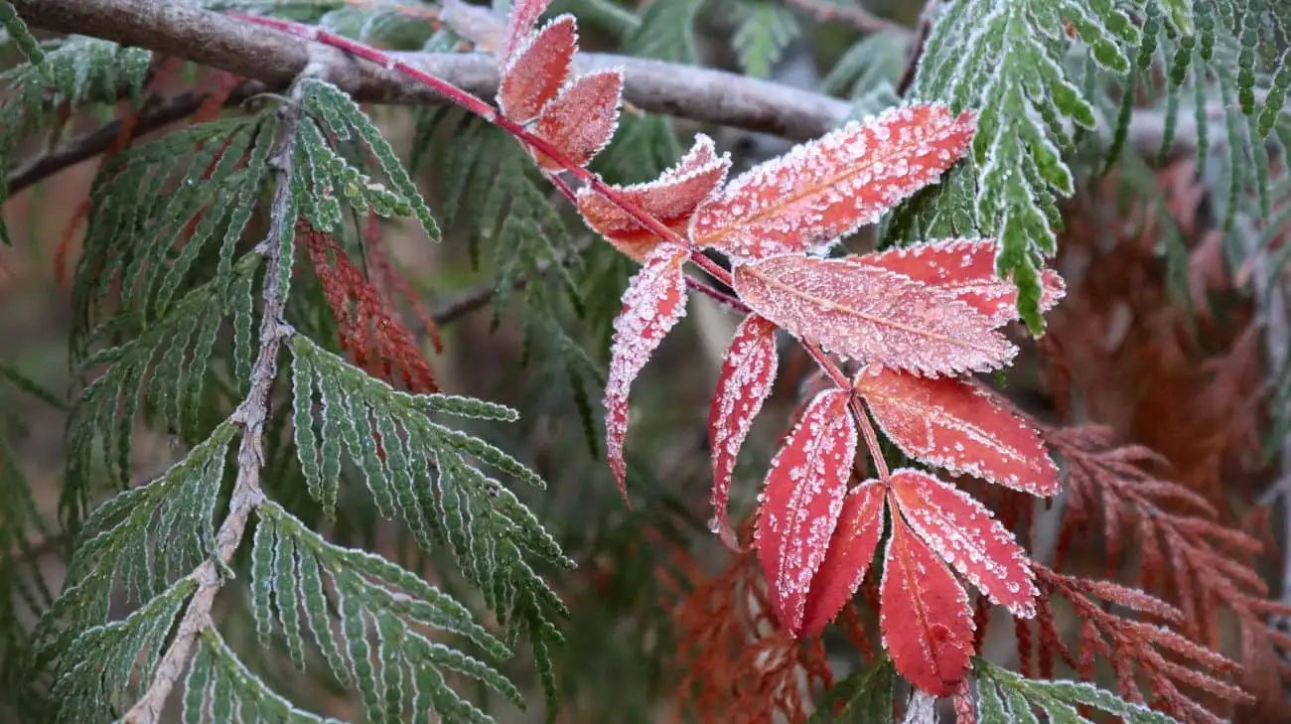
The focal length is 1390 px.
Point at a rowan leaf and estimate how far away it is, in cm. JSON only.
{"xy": [873, 314], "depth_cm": 20.1}
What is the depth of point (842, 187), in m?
0.207
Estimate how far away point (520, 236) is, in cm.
27.8
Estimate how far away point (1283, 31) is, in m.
0.209
